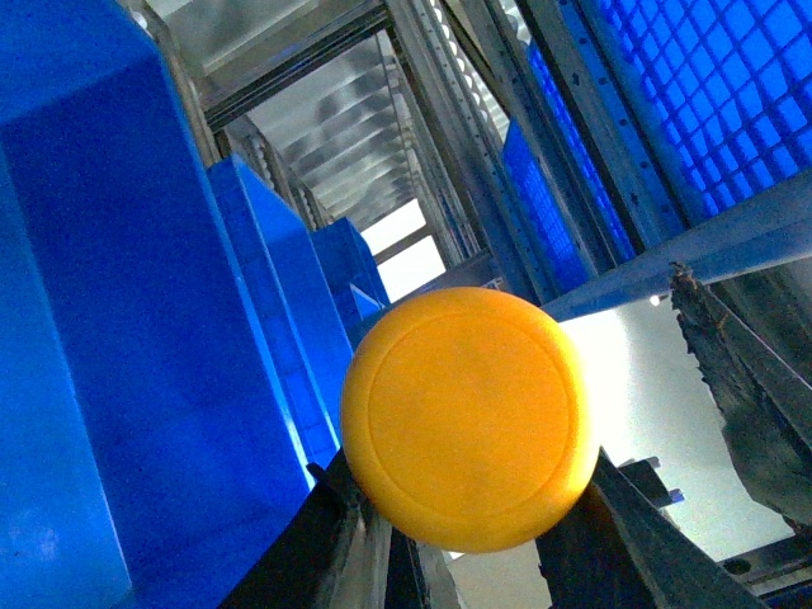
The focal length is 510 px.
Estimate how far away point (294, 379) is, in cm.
58.3
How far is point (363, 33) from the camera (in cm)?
137.1
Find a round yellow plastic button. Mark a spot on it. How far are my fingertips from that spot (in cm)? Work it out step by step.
Where the fingertips would meet: at (450, 418), depth ≈ 10.2 cm
Round yellow plastic button: at (470, 420), depth ≈ 6.9 cm
Forward = object depth − fingertip depth = 6.9 − 10.2 = -3.3 cm
Right of the fingertips ≈ 0.0 cm
Down from the fingertips ≈ -0.7 cm
Distance = √(forward² + right² + down²) = √((-3.3)² + 0.0² + (-0.7)²) = 3.4 cm
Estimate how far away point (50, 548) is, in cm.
34.2
